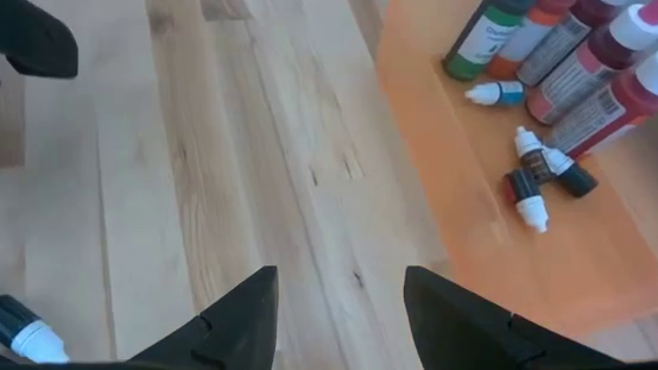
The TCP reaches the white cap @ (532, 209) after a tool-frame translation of 15.1 centimetres to the right, 3.7 centimetres down and 16.2 centimetres forward.
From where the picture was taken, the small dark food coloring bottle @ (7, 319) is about 19.2 centimetres away.
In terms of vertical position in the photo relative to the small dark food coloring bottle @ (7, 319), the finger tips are further up.
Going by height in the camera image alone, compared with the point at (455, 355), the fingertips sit higher.
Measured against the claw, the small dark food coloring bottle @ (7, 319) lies left.
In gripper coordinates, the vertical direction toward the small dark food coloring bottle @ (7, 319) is down.
